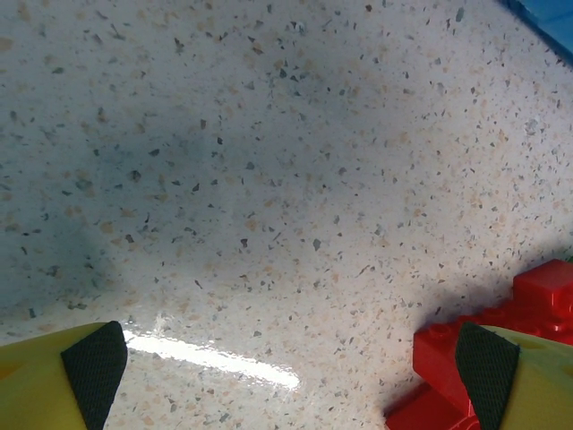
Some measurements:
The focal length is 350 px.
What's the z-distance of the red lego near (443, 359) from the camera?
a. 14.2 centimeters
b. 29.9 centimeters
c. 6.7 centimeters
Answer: a
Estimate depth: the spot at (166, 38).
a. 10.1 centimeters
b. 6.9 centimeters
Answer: a
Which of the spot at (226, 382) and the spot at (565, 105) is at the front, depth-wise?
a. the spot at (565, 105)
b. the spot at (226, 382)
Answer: b
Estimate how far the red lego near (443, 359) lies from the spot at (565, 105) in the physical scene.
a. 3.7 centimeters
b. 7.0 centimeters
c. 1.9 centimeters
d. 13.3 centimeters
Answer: d
